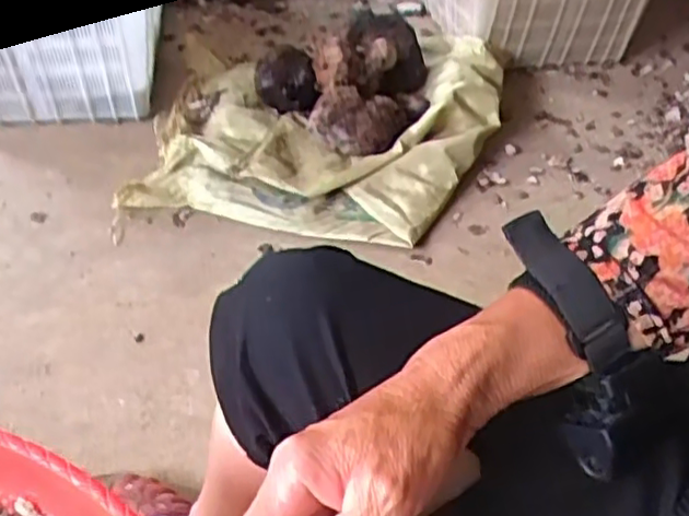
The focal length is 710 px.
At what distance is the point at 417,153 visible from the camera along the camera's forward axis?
1096 mm

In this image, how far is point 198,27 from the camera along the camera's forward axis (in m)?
1.510

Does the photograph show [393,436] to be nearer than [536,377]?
Yes

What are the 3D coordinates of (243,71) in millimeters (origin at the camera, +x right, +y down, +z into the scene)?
(-179, -330, 1247)

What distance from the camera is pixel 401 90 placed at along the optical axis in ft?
3.851

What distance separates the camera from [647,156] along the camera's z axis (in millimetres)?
1191

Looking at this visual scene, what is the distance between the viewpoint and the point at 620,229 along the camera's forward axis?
0.326m

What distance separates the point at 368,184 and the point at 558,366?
2.475ft

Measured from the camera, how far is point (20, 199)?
1047mm

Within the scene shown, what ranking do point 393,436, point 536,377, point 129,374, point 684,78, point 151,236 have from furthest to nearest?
point 684,78
point 151,236
point 129,374
point 536,377
point 393,436

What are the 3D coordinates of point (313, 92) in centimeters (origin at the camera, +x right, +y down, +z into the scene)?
(-5.3, -27.9, 118.9)

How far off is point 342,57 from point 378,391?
0.887 m

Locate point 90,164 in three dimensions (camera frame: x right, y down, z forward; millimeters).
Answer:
(-409, -151, 1136)

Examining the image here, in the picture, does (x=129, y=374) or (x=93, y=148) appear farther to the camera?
(x=93, y=148)

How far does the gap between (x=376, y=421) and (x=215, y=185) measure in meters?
0.827

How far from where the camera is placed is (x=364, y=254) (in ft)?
3.291

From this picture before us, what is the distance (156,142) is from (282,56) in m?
0.255

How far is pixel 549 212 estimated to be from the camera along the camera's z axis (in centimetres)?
109.1

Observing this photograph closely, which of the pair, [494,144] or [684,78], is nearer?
[494,144]

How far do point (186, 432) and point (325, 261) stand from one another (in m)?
0.464

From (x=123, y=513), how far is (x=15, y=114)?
983 mm

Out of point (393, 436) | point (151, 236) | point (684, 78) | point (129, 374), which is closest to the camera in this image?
point (393, 436)

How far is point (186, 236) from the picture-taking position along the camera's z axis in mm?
1014
